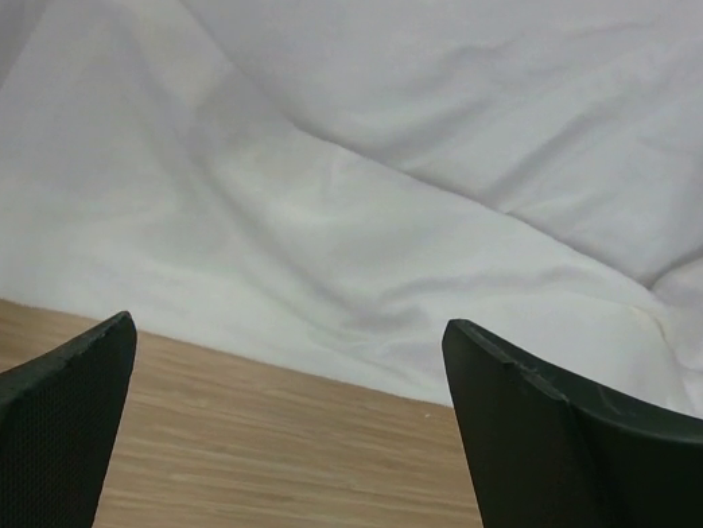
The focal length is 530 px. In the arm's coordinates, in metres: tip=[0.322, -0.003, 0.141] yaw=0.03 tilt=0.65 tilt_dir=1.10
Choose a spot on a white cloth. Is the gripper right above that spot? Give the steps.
White cloth: at (306, 148)
Where the gripper would land: (209, 220)
Error right in the image ≈ 0.050 m
Error up in the image ≈ 0.033 m
Image right, in the arm's axes = (cos(yaw), sin(yaw)) = (cos(0.03), sin(0.03)) = (1.000, 0.030)
Image up, in the arm's axes = (-sin(yaw), cos(yaw)) = (-0.030, 1.000)
Move = error right × image right + error up × image up = 0.050 × (1.000, 0.030) + 0.033 × (-0.030, 1.000) = (0.049, 0.035) m
New position = tip + move = (0.322, -0.003) + (0.049, 0.035) = (0.371, 0.032) m
Length of the move = √(0.049² + 0.035²) = 0.060 m
Lined up (within 0.02 m)? 0.060 ≥ 0.02, so no
